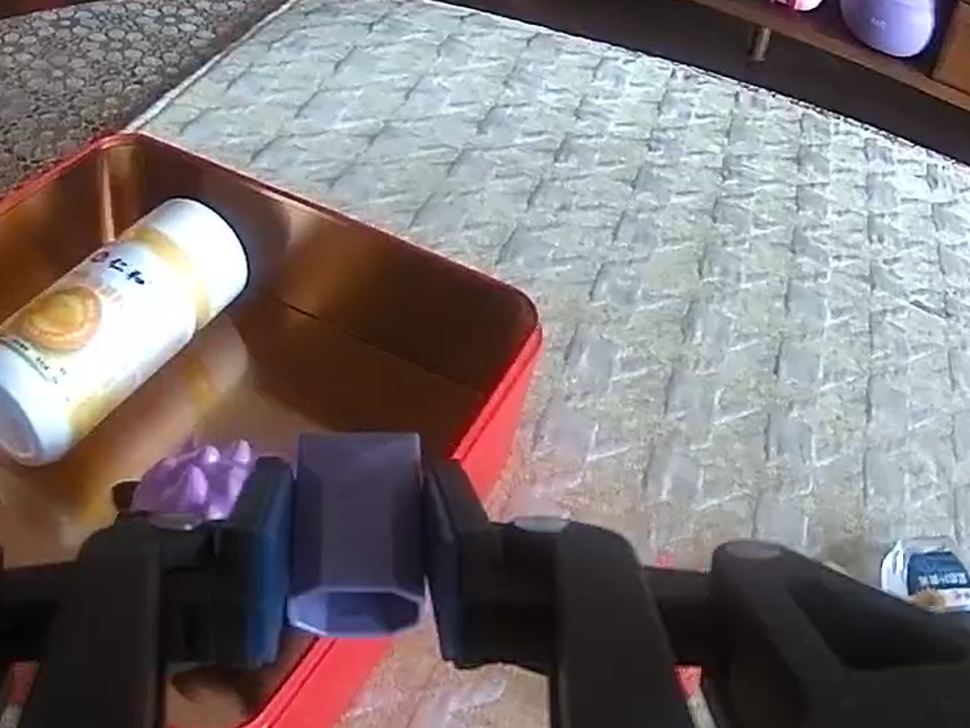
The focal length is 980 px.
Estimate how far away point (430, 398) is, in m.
0.346
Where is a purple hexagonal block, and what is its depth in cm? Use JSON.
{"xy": [359, 526], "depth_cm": 12.3}
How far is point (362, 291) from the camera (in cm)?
35.0
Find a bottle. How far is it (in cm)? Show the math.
Position in the image: (108, 329)
Endpoints: (60, 277), (150, 380)
Apparent span = sqrt((150 - 60)^2 + (380 - 277)^2) = 137 px
Physical span: about 4.5 cm
Depth = focal length * physical span / apparent span = 980 * 4.5 / 137 = 32.2 cm
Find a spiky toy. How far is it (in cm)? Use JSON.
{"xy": [199, 483], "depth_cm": 24.9}
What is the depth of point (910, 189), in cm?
50.2
